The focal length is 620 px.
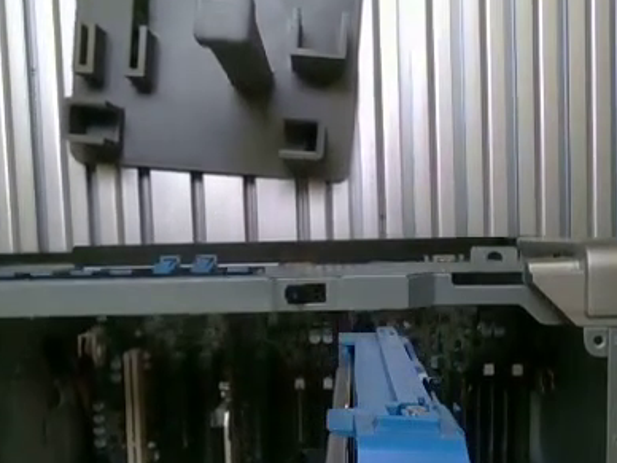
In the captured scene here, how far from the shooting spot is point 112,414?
0.451m

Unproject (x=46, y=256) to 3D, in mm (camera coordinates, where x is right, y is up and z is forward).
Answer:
(-194, -20, 469)

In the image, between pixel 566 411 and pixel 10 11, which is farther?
pixel 10 11

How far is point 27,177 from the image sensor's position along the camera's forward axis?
47.5 cm

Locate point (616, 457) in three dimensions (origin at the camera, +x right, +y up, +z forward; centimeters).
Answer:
(15.8, -11.6, 30.4)

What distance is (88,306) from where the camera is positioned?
30.0 centimetres

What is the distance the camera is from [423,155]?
0.469 meters

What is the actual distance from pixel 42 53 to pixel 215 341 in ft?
0.816

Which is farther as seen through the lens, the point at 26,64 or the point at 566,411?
the point at 26,64

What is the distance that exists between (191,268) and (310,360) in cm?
15.2

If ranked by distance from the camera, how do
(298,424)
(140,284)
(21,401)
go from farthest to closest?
(298,424), (21,401), (140,284)

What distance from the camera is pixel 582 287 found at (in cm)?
29.9

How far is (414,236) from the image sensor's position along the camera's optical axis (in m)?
0.469

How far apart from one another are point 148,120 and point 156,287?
20.3 centimetres

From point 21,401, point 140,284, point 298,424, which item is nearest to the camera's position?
point 140,284

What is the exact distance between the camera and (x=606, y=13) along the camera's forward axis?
46.9 centimetres

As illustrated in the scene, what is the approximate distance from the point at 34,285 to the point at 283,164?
213 mm

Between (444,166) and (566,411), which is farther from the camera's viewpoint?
(444,166)

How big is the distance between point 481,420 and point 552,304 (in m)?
0.175

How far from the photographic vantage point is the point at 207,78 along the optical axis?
46.7cm

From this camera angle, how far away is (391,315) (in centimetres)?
44.4

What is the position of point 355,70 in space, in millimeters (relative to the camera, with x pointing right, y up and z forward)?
(35, 117, 466)

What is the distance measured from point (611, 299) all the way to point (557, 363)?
0.109m
